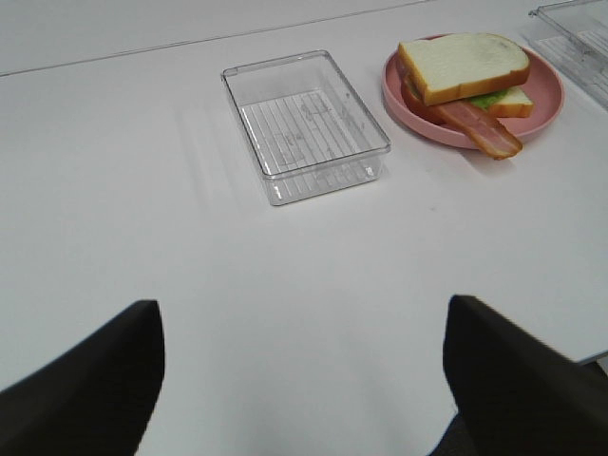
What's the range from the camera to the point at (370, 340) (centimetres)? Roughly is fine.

38 centimetres

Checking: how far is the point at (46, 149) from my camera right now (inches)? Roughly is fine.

21 inches

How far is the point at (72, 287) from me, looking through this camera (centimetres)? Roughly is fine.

42 centimetres

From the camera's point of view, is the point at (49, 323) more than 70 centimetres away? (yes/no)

no

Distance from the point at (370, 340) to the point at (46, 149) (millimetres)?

417 millimetres

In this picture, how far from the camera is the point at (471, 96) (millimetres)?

529 millimetres

